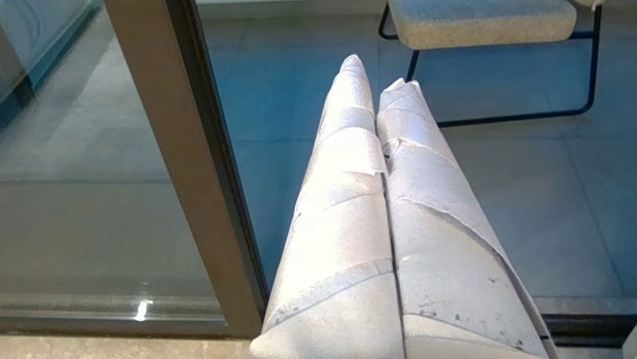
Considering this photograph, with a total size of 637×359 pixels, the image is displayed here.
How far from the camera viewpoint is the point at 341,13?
203.6cm

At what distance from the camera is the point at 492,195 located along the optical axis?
133.6 centimetres

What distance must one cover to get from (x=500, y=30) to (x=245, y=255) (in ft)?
2.783

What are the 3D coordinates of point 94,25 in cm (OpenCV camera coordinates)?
(-26.9, -18.5, 63.3)

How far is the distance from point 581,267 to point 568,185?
0.236 metres

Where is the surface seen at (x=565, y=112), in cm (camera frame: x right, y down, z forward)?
(70.5, -19.1, 148.1)

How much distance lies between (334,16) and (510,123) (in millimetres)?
865

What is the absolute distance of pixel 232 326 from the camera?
1.157 meters

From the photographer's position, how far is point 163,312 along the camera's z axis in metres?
1.198

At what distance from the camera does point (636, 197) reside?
1.282 m

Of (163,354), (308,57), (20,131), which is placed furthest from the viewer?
(308,57)

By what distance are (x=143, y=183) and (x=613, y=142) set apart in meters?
1.213

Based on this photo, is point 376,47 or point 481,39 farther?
point 376,47

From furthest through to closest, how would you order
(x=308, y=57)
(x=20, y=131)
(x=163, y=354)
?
1. (x=308, y=57)
2. (x=163, y=354)
3. (x=20, y=131)

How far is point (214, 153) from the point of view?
0.761 metres

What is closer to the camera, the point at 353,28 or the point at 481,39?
the point at 481,39

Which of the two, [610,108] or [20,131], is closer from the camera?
[20,131]

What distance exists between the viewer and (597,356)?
107.2 centimetres

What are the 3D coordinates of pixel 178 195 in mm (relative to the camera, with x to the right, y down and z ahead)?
(-216, 24, 834)

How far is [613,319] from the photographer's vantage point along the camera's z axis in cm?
108.6

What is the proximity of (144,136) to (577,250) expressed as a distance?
98.3 centimetres

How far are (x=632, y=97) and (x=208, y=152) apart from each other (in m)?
1.322

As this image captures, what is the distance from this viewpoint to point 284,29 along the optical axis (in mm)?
1996
